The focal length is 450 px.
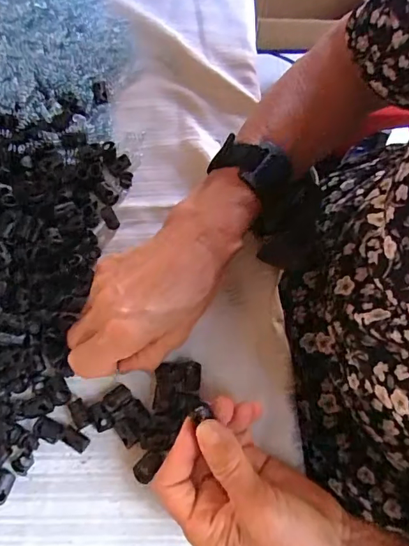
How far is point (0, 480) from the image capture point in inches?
12.55

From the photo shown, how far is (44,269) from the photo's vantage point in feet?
1.123

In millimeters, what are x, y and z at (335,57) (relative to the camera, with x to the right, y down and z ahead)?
(94, -156, 317)

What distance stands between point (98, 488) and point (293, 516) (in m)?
0.137

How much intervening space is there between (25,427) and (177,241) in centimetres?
17.3

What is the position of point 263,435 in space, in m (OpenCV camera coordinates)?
(0.040, 0.111, 0.331)

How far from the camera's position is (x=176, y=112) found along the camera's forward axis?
1.320ft

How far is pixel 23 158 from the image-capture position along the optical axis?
358mm

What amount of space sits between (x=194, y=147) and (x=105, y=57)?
0.130 metres

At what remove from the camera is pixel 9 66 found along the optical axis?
37.2cm

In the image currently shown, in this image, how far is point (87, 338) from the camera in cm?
29.8

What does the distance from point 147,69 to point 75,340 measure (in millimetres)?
263

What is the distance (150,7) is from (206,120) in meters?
0.148

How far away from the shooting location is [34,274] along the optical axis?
340mm

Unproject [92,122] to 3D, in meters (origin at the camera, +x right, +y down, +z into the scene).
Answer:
(-0.101, -0.135, 0.391)

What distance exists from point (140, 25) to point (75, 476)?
39.6 cm

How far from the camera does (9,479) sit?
1.050ft

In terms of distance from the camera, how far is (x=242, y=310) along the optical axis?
350 mm
